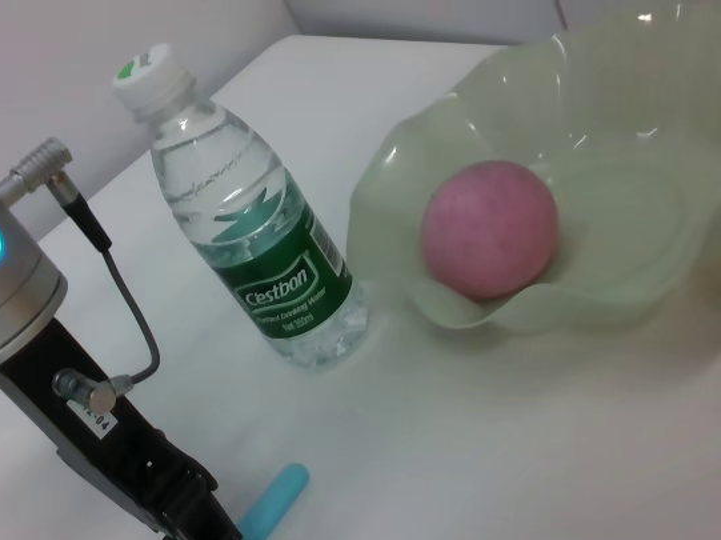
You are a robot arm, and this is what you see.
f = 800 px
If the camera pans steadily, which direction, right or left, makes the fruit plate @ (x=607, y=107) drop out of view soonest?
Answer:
left
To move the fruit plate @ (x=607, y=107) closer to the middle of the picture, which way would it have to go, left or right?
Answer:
left
